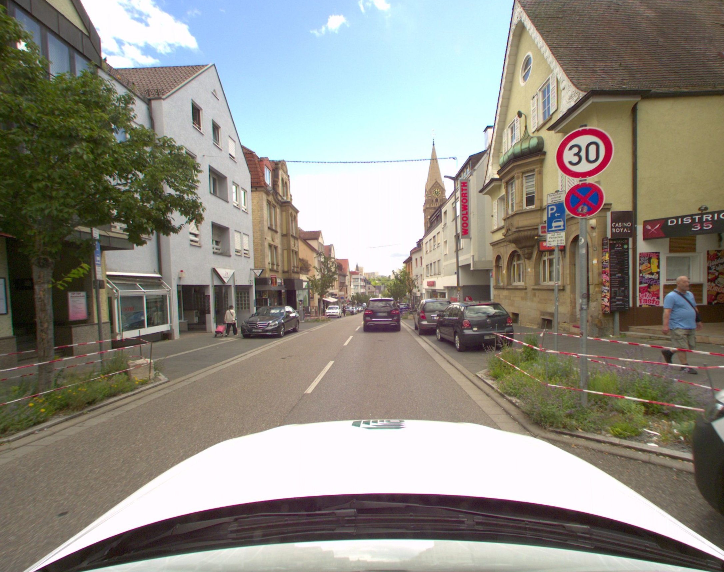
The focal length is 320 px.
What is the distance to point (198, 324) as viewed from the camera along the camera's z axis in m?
23.4

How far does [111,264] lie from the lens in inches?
468

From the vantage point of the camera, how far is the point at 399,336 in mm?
14025

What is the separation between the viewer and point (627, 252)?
9558 millimetres

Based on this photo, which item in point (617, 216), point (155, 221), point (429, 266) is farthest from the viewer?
point (429, 266)

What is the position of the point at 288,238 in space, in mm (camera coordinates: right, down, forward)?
(-6829, -4329, 30659)

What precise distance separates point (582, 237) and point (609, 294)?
246 cm

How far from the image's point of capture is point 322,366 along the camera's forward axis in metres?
7.75

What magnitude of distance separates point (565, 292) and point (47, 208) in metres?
14.3

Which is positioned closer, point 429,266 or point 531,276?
point 531,276

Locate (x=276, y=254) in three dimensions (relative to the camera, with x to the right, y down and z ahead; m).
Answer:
(-7.60, -2.77, 29.23)

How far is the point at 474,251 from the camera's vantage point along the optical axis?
71.6 feet

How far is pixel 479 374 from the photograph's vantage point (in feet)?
20.6

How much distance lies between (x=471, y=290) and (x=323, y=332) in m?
14.1

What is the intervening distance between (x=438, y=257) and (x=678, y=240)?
24444 mm

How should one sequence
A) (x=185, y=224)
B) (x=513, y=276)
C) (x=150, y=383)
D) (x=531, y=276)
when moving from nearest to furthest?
(x=150, y=383), (x=185, y=224), (x=531, y=276), (x=513, y=276)

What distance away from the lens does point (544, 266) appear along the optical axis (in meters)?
13.9

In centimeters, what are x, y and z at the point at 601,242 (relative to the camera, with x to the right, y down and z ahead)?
(748, -134, 986)

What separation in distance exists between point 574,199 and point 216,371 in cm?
798

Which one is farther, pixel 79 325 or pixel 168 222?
pixel 79 325

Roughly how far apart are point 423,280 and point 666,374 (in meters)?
44.5

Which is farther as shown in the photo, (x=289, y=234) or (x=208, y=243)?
(x=289, y=234)

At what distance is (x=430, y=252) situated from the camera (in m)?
38.3
